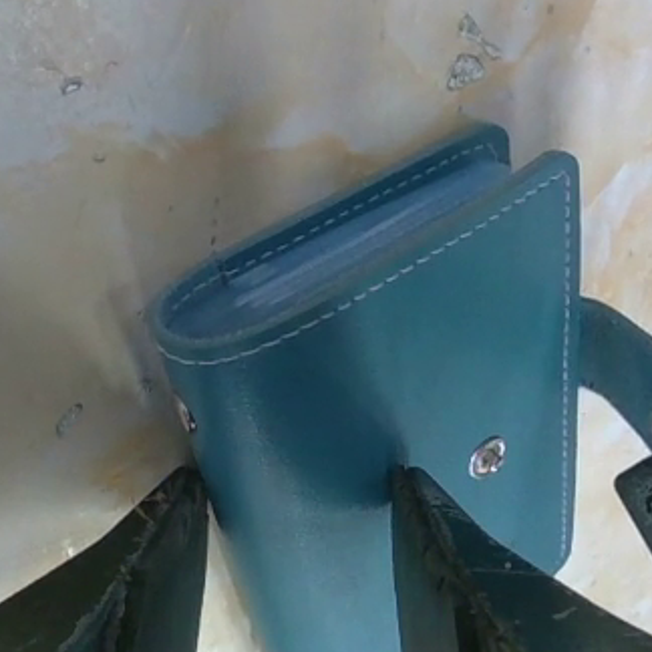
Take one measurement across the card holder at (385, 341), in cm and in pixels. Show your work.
True span: about 8.3 cm
Edge pixels: (220, 525), (619, 316)
Span in the image = sqrt((619 - 220)^2 + (525 - 316)^2) = 450 px
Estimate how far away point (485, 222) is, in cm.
13.5
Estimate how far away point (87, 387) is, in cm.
13.2
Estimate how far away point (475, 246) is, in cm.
13.6
